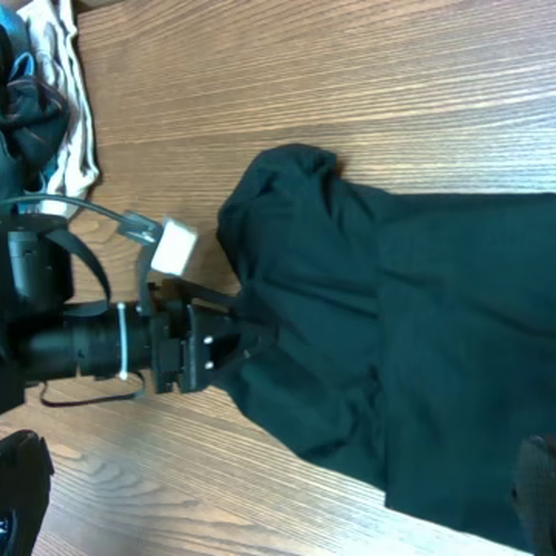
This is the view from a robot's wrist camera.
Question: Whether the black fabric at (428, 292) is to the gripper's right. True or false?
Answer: true

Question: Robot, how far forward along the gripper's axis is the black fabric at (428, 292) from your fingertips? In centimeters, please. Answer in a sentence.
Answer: For the fingertips to be even with the black fabric at (428, 292), the arm must advance 27.5 centimetres.

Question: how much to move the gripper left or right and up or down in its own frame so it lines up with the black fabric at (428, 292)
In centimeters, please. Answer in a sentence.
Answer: The sideways and vertical offset from the gripper's axis to the black fabric at (428, 292) is 11.1 centimetres right and 10.0 centimetres down.

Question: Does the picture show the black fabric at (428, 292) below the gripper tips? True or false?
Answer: False.

